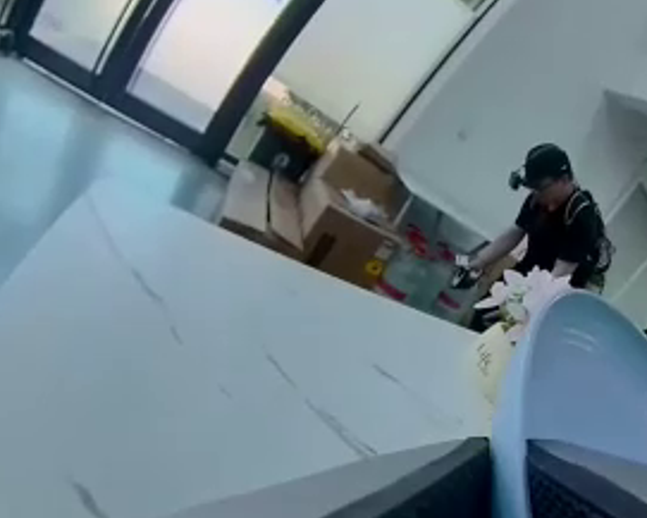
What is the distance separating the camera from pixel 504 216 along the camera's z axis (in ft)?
8.842

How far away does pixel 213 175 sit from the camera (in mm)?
2539

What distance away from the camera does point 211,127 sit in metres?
2.473

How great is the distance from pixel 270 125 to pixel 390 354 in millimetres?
2029

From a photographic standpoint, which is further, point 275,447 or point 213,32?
point 213,32

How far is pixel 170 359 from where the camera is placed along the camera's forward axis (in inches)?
10.88

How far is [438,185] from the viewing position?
2.528 m

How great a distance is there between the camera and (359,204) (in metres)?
1.999

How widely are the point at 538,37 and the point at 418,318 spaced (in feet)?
8.481

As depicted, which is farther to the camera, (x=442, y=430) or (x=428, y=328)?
(x=428, y=328)

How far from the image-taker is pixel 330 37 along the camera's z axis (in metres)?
2.286

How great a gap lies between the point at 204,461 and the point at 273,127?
218.6cm

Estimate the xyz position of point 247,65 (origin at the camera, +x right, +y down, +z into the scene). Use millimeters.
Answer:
(-550, -1195, 2303)

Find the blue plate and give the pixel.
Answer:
(602, 373)

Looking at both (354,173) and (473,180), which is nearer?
(354,173)

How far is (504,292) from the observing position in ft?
1.362

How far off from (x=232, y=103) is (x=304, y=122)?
478mm

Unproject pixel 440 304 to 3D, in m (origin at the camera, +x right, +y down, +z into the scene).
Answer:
(0.755, 0.308, 2.328)
